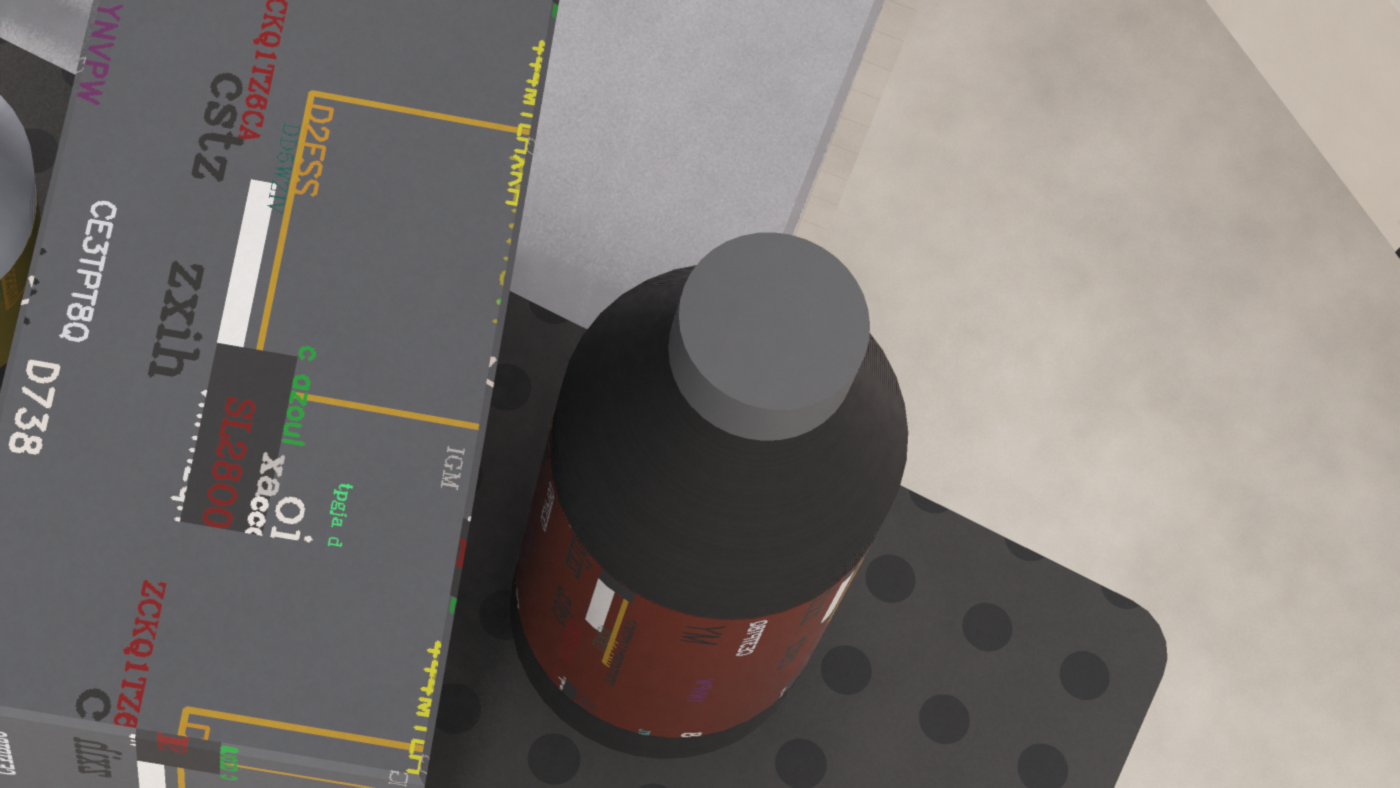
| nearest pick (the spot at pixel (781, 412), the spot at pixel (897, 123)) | the spot at pixel (781, 412) |
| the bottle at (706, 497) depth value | 52 cm |
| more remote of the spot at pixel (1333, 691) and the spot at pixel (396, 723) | the spot at pixel (1333, 691) |
